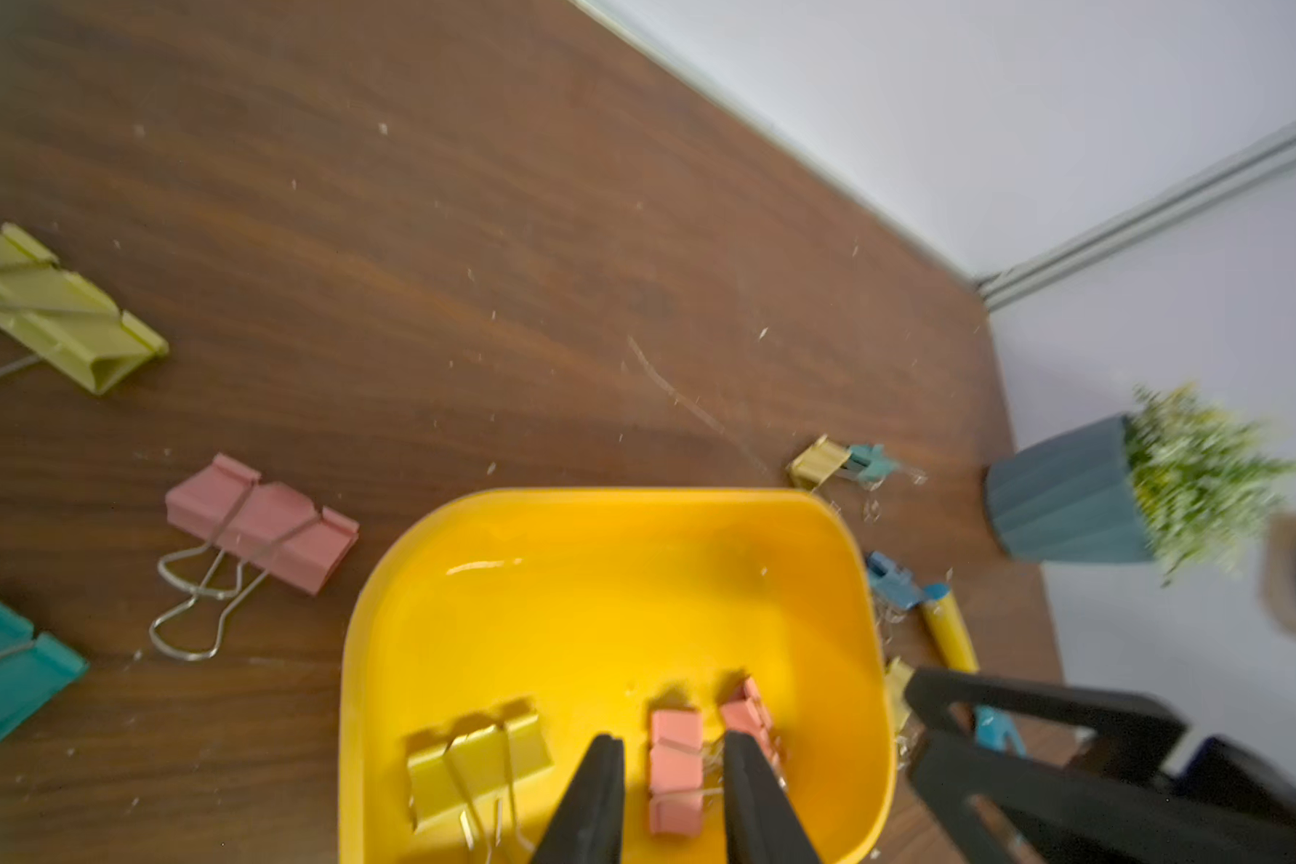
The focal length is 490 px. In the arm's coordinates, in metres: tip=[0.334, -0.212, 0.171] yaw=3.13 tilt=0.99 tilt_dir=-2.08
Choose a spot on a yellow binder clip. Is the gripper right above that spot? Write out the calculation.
Yellow binder clip: at (97, 332)
Spot straight below the gripper: (461, 696)
Gap right in the picture ≈ -0.136 m
Gap up in the picture ≈ 0.111 m
Picture right, in the arm's axes = (cos(yaw), sin(yaw)) = (cos(3.13), sin(3.13)) = (-1.000, 0.012)
Picture up, in the arm's axes = (-sin(yaw), cos(yaw)) = (-0.012, -1.000)
Move = gap right × picture right + gap up × picture up = -0.136 × (-1.000, 0.012) + 0.111 × (-0.012, -1.000) = (0.135, -0.113) m
New position = tip + move = (0.334, -0.212) + (0.135, -0.113) = (0.469, -0.325) m
Length of the move = √(0.135² + (-0.113)²) = 0.176 m
Lined up (within 0.02 m)? 0.176 ≥ 0.02, so no
